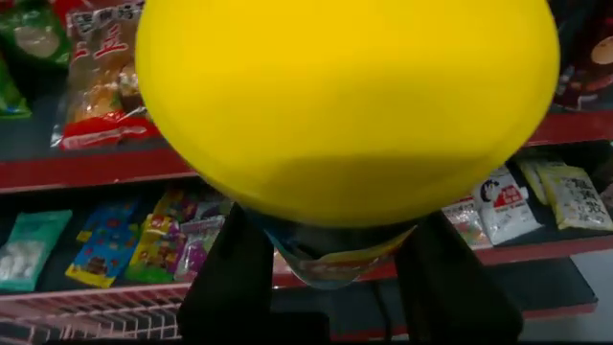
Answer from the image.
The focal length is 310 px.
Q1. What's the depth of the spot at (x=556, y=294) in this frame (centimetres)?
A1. I'd say 106.5 centimetres.

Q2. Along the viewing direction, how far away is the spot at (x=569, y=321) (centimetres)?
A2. Roughly 110.1 centimetres.

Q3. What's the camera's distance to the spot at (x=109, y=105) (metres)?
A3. It's 0.401 metres away.

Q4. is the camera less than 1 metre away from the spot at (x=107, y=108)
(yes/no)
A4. Yes

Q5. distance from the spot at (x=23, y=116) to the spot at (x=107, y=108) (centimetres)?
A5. I'd say 20.0 centimetres.

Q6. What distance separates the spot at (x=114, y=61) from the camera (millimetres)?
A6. Close to 413 millimetres.

